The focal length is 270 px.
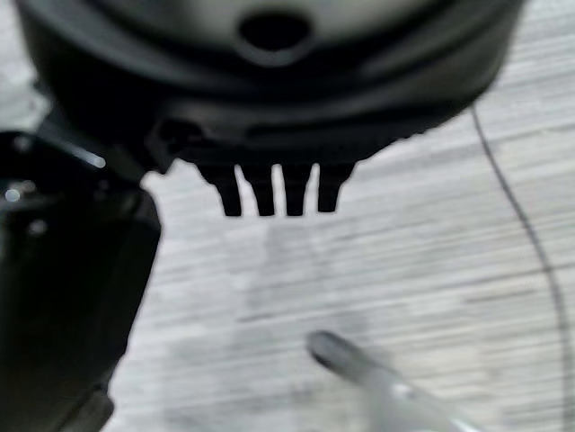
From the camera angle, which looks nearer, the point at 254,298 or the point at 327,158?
the point at 327,158

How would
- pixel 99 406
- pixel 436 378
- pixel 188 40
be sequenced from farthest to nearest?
pixel 436 378 → pixel 99 406 → pixel 188 40

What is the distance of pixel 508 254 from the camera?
55.6 centimetres

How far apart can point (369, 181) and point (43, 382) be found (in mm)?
623

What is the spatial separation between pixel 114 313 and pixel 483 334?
2.216 feet

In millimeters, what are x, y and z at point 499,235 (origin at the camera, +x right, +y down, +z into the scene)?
(443, 21, 564)

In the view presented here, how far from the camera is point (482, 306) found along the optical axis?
1.803 feet

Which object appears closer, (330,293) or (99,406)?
(99,406)

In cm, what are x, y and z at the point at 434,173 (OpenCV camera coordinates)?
(32.5, -11.4, 59.9)

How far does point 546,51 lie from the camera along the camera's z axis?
0.61 meters

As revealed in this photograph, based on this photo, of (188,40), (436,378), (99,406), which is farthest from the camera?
(436,378)

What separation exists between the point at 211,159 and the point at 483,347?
0.67 metres

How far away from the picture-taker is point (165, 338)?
62.3 centimetres

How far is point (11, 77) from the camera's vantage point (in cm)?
85.3

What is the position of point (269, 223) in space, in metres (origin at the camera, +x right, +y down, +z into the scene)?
(-0.041, -0.004, 0.617)

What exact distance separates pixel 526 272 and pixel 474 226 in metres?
0.13

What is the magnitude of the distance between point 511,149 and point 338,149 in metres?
0.71

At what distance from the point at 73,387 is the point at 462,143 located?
0.73 metres

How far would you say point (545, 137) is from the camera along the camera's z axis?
1.905 ft

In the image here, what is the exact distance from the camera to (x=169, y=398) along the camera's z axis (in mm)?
597

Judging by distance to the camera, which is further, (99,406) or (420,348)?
(420,348)

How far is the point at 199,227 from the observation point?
2.139 ft

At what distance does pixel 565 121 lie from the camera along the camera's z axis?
579mm
